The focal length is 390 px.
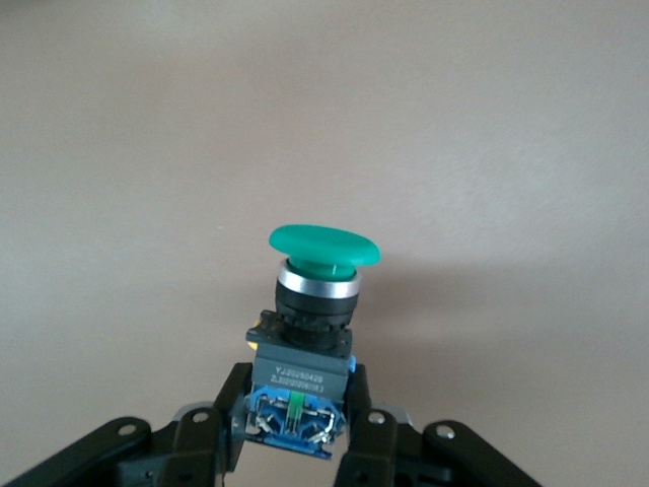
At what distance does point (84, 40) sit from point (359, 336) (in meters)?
0.350

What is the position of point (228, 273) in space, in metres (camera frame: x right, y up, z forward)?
(-0.079, -0.023, 0.313)

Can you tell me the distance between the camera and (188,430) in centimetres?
11.1

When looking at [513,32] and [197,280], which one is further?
[197,280]

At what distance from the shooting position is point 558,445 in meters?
0.254

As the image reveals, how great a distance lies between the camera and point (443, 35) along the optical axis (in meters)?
0.268

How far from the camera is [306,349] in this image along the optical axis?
0.135 meters

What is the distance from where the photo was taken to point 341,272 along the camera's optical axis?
135mm

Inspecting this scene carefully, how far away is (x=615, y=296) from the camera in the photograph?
0.244m

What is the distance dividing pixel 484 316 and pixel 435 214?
0.250 ft

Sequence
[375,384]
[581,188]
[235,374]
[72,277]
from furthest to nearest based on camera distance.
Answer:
[72,277]
[375,384]
[581,188]
[235,374]

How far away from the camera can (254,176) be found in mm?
306

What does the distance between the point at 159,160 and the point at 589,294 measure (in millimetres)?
334

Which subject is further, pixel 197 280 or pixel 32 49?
pixel 32 49

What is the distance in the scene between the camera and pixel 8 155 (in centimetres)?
37.0

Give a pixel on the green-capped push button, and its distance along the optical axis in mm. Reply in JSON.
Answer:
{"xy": [321, 267], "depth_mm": 135}

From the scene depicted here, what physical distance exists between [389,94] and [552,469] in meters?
0.275

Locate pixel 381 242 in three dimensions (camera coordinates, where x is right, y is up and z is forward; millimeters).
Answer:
(39, 1, 282)
